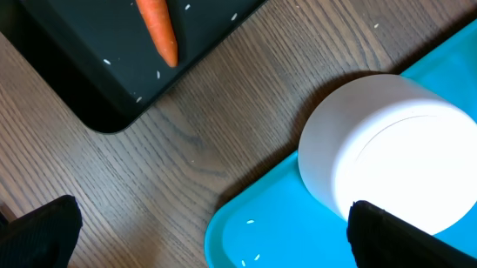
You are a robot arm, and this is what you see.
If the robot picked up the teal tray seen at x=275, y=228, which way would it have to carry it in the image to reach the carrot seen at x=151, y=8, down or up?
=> up
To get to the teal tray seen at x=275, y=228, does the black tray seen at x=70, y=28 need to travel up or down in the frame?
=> down
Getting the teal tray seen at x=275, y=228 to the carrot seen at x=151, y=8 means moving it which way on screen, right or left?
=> left
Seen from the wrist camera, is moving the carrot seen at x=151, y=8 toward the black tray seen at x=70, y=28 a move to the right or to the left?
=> left
